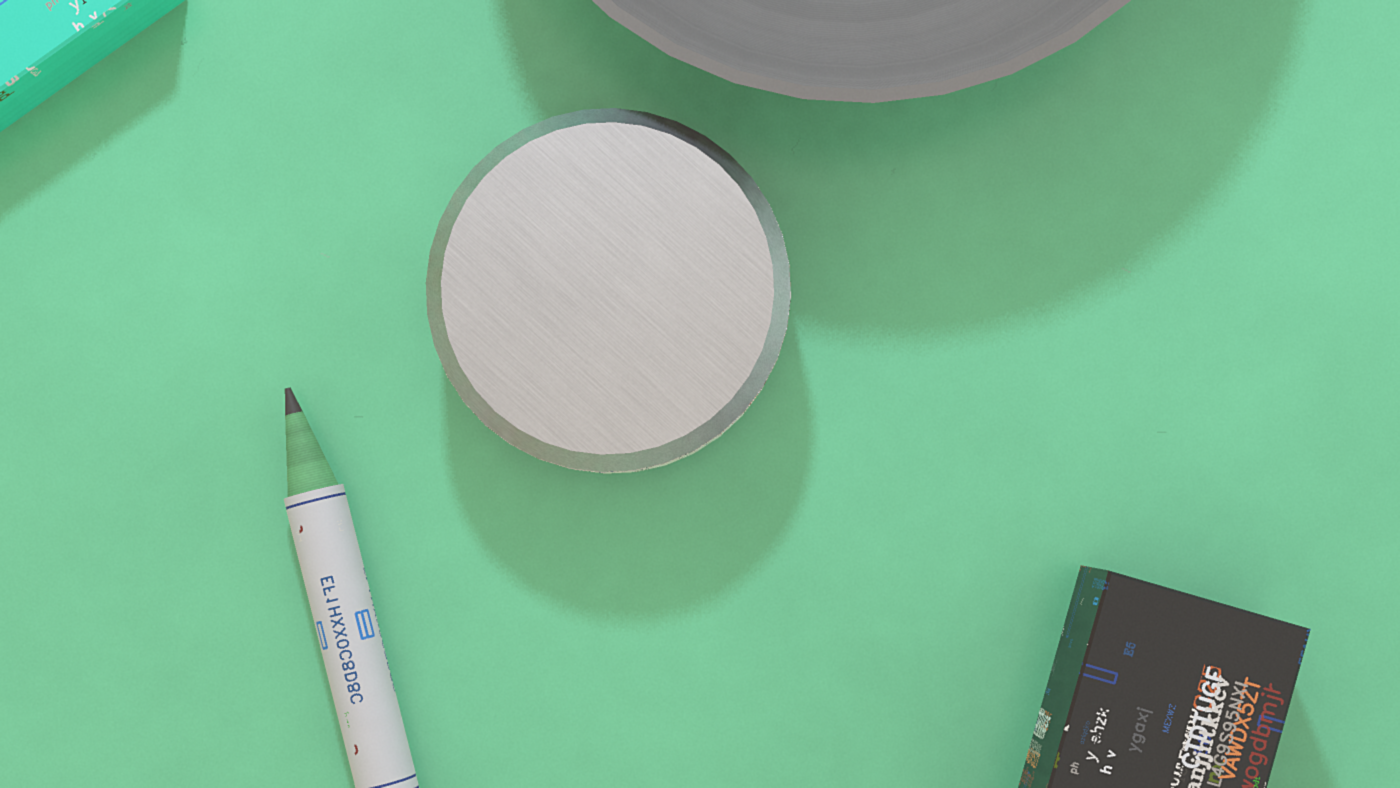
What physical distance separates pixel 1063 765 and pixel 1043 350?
0.105 m

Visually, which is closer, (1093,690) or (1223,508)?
(1093,690)

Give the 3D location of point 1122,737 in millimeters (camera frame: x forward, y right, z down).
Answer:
(530, 96, 78)

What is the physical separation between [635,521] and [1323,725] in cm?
17.5

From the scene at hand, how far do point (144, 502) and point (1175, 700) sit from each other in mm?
251

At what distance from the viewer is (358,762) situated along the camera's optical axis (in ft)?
1.827

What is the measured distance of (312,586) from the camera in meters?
0.559

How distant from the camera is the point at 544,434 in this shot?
1.767 feet

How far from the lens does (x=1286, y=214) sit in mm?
576

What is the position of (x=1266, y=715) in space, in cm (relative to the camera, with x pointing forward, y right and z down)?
(53.0, 12.8, 7.3)

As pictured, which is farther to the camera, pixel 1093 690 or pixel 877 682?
pixel 877 682

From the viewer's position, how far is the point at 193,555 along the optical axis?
22.53 inches

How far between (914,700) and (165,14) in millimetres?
250

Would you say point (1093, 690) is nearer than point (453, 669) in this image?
Yes

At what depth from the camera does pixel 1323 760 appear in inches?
22.45

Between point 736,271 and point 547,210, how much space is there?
0.046 m

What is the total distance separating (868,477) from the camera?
22.56 inches

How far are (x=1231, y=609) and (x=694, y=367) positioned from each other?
0.440 ft

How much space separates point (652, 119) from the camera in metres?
0.544

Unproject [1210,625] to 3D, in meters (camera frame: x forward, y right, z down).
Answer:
(0.531, 0.116, 0.053)

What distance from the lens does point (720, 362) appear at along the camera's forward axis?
539 mm
